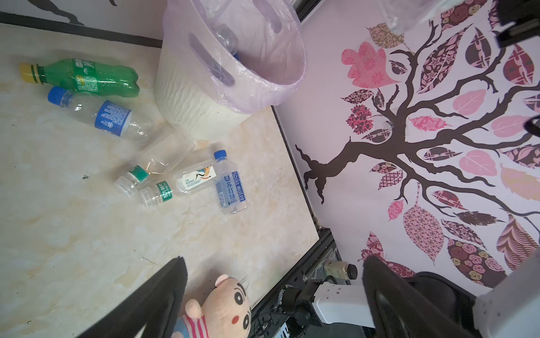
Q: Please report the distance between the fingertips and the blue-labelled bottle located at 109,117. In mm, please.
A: My estimate: 425 mm.
